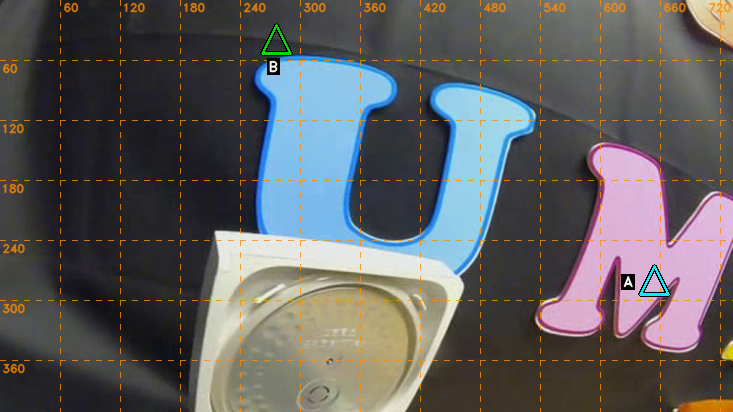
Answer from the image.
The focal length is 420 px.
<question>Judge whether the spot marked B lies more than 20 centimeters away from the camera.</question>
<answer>Yep</answer>
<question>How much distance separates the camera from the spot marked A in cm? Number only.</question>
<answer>51.1</answer>
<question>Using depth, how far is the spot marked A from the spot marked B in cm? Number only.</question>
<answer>64.8</answer>
